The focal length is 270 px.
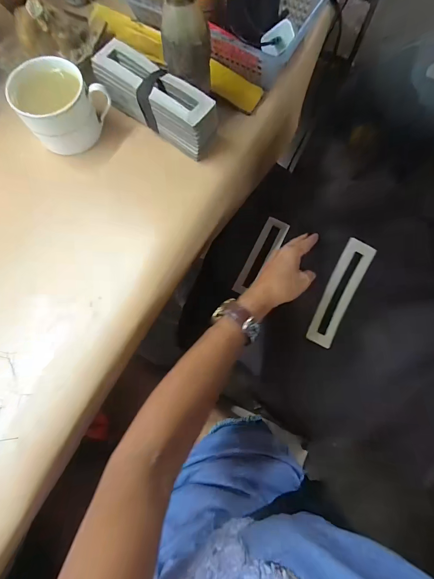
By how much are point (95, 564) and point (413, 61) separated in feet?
2.312

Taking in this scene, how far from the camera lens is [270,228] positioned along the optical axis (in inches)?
18.82

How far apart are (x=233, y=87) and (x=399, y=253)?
14.26 inches

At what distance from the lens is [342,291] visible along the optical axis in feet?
1.275

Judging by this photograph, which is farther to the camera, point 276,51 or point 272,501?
point 276,51

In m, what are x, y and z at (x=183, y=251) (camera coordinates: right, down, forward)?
(-0.042, -0.046, 0.332)

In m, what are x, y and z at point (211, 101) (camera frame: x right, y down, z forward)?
(-0.007, -0.208, 0.299)

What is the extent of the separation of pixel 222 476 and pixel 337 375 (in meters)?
0.205

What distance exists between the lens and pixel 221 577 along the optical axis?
18.0cm

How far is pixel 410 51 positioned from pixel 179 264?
0.504 m

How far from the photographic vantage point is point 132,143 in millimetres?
349

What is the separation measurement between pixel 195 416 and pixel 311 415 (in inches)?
8.84

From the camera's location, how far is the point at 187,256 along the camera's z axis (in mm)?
339

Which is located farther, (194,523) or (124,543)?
(194,523)

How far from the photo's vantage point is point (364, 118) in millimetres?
478

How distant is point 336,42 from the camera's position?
460 mm

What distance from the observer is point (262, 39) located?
0.353 meters

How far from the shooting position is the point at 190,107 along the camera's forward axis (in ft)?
0.985

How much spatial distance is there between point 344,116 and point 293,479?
23.23 inches

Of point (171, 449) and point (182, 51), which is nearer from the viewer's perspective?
point (171, 449)

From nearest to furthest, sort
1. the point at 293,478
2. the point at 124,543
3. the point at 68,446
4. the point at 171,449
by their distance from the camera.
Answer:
the point at 124,543 → the point at 171,449 → the point at 68,446 → the point at 293,478

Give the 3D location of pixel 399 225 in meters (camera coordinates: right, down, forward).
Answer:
(0.305, -0.107, 0.452)

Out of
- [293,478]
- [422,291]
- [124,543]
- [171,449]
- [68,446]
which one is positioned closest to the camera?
[124,543]
